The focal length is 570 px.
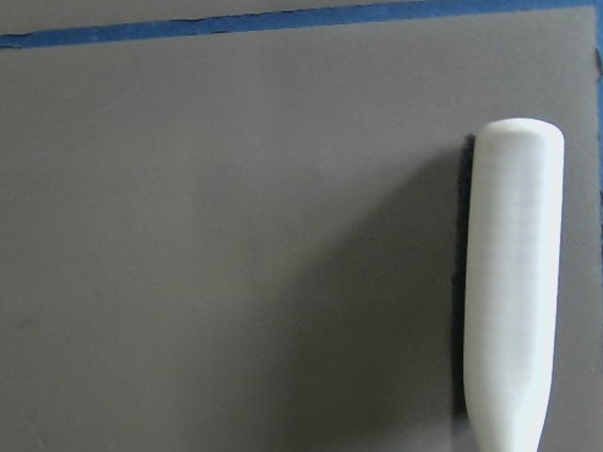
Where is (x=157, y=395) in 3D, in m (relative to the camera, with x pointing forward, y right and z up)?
(0.328, -0.084, -0.099)

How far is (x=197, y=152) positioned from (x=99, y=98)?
6.9 cm

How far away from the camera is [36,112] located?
34.7 cm

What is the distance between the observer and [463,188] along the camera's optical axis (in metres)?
0.312

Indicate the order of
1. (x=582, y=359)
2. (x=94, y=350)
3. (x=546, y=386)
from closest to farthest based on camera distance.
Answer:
(x=546, y=386) < (x=582, y=359) < (x=94, y=350)

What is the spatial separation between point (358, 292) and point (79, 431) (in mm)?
186

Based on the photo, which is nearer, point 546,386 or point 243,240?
point 546,386

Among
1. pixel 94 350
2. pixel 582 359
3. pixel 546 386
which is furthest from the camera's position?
pixel 94 350

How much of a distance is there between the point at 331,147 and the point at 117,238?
137mm

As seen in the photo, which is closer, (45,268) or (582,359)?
(582,359)

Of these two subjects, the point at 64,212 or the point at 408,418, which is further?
the point at 64,212

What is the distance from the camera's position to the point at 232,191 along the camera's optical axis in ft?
1.077

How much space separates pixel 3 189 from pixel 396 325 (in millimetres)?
249

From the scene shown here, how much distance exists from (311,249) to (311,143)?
0.060 metres

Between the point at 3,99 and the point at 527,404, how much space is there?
0.338 meters

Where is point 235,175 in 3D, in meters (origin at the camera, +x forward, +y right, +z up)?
(0.329, -0.038, 0.029)

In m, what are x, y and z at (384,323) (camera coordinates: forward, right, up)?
(0.313, 0.046, -0.055)

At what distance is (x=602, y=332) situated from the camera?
298 mm

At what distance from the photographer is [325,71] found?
32.4cm

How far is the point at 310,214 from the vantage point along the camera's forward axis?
32.2 cm

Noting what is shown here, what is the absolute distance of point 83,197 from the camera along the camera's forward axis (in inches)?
13.39

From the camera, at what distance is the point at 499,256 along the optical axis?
0.824 ft

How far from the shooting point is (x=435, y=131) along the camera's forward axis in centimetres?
31.5
